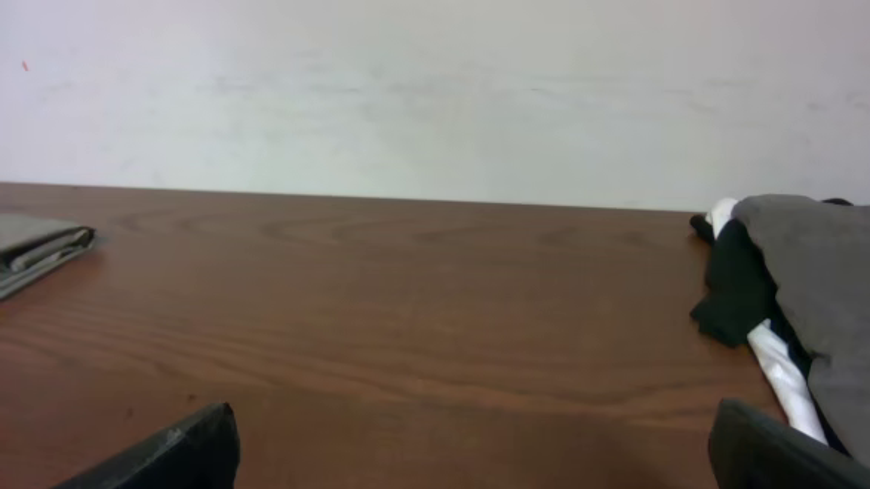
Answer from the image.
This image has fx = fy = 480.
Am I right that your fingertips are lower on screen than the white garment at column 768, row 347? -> yes
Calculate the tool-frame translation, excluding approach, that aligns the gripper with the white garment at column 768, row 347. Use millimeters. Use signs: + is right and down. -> (+217, +129)
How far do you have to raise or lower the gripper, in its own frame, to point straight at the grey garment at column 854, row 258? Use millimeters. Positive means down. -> +83
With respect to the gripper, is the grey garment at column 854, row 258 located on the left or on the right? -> right
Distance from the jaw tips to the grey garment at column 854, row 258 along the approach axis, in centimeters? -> 27.9
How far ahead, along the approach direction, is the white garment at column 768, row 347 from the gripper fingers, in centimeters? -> 22.3
